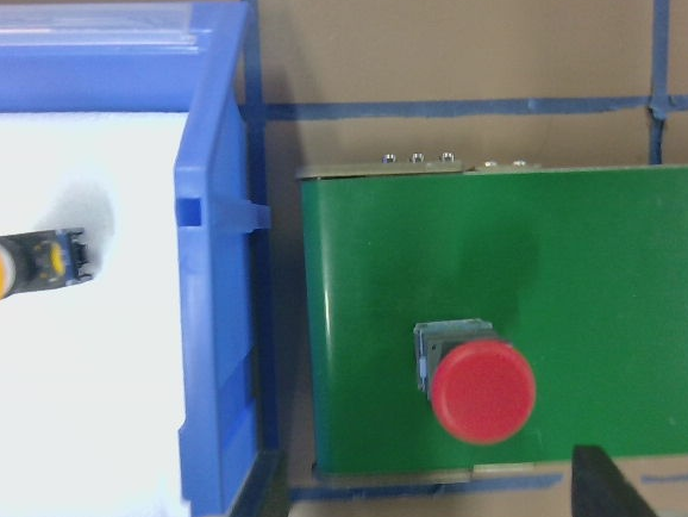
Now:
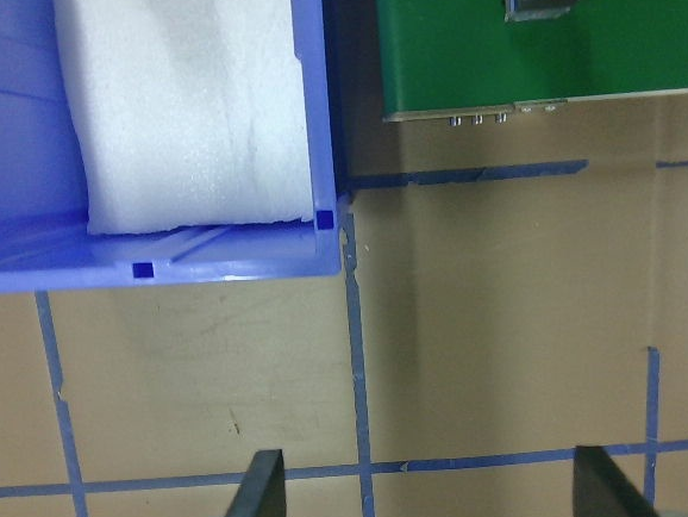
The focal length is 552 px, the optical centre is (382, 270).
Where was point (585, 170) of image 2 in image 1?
[560, 484]
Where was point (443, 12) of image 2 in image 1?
[386, 366]
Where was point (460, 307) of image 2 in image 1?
out of view
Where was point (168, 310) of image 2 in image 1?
out of view
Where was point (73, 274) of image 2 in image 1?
out of view
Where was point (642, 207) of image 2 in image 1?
out of view
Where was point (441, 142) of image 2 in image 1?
hidden
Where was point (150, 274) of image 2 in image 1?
out of view
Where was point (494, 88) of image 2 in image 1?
[447, 453]
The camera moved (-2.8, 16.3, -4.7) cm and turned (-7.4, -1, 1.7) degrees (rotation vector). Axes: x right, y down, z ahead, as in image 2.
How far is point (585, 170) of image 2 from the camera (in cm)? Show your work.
In image 1: (560, 484)
Lens distortion: small
Corrected for the turn = (560, 484) rotated by (7.4, 1, -1.7) degrees = (568, 401)
Disparity in y = 401 − 170 = 231 px
Pixels from centre = 401 − 270 = 131 px
Depth = (focal length × move down − pixels from centre × move ahead) ÷ disparity = (552 × 16.3 − 131 × (-4.7)) ÷ 231 = (8997.6 − (-615.7)) ÷ 231 = 9613.3 ÷ 231 = 41.6 cm
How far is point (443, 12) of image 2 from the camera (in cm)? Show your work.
In image 1: (386, 366)
Lens distortion: small
Corrected for the turn = (386, 366) rotated by (7.4, 1, -1.7) degrees = (397, 293)
Disparity in y = 293 − 12 = 281 px
Pixels from centre = 293 − 270 = 23 px
Depth = (focal length × move down − pixels from centre × move ahead) ÷ disparity = (552 × 16.3 − 23 × (-4.7)) ÷ 281 = (8997.6 − (-108.1)) ÷ 281 = 9105.7 ÷ 281 = 32.4 cm
